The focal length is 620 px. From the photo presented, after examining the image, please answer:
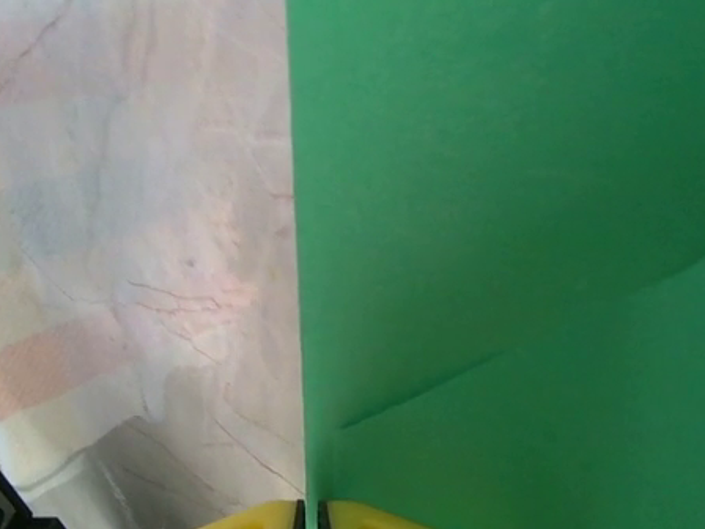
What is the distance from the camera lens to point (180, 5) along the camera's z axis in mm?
80

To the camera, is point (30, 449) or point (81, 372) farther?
point (30, 449)

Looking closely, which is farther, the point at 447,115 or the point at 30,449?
the point at 30,449

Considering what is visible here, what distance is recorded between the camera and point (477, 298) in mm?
62

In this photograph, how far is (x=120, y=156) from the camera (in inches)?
4.11

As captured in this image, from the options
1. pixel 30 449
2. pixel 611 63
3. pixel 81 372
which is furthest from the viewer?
pixel 30 449

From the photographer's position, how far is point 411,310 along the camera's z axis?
0.068 meters

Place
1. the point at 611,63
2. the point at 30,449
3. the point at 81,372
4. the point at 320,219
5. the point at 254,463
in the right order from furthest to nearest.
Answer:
1. the point at 30,449
2. the point at 81,372
3. the point at 254,463
4. the point at 320,219
5. the point at 611,63

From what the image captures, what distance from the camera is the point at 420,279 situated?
0.217ft

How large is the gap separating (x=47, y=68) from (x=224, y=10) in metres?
0.058

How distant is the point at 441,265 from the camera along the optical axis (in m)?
0.064

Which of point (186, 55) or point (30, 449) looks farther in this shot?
point (30, 449)

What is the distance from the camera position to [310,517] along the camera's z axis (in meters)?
0.091

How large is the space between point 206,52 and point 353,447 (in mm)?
55

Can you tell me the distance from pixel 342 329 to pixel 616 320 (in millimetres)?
33

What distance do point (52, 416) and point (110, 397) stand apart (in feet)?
0.220

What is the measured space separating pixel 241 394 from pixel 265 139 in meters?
0.046

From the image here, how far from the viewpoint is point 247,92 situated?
0.076 metres

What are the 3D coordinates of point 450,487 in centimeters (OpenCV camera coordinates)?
(1.1, 2.6, 7.2)

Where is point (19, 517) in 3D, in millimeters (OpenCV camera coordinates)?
(-91, 69, 159)

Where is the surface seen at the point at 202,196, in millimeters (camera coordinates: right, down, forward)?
(-22, -10, 90)

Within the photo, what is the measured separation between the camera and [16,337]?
19.9 cm
